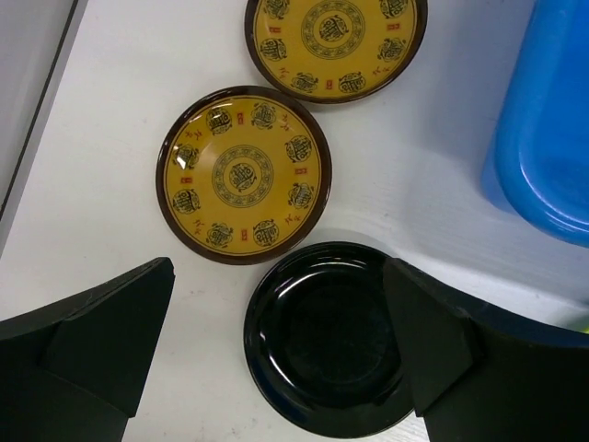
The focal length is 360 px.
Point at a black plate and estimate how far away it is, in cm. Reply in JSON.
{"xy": [322, 354], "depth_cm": 29.0}
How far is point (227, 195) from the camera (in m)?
0.310
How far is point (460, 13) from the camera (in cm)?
29.8
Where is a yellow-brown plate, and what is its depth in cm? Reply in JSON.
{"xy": [244, 177], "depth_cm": 30.9}
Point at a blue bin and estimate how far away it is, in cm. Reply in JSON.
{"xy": [537, 168], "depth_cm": 16.6}
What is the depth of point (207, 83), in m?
0.324
